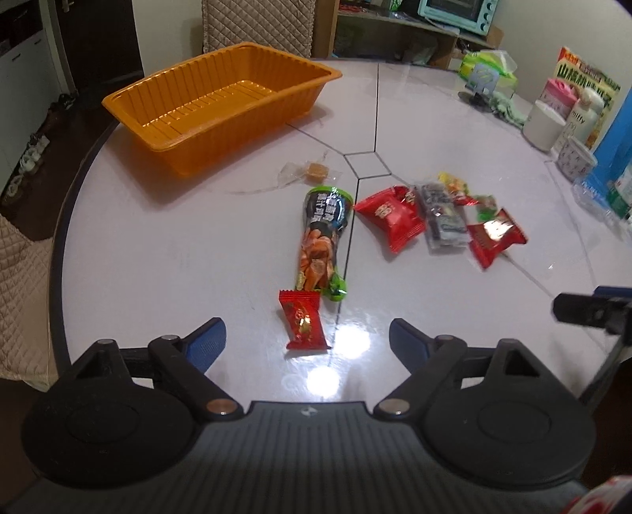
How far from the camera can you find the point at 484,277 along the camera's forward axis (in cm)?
26.4

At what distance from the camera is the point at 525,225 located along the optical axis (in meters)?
0.316

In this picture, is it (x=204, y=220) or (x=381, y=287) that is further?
(x=204, y=220)

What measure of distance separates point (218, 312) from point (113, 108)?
0.966ft

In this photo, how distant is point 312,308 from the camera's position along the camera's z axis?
8.38 inches

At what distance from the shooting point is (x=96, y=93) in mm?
1931

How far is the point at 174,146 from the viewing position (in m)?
0.234

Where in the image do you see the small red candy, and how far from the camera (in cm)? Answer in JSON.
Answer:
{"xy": [303, 320], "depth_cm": 20.4}

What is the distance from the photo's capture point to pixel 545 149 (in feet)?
1.462

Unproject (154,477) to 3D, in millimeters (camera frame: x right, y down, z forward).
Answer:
(-27, 40, 35)

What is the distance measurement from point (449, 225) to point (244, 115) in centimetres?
24.2

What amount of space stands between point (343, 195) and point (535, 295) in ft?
0.807

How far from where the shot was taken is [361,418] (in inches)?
2.22

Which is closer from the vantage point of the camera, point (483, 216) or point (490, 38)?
point (483, 216)

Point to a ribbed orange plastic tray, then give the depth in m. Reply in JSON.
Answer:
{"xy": [221, 106], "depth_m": 0.395}

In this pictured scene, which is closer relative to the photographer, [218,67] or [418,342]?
[418,342]

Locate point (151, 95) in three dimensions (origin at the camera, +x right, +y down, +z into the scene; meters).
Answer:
(-0.230, -0.226, 0.344)

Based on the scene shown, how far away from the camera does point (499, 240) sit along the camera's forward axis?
0.846ft

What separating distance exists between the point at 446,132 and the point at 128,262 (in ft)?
1.573
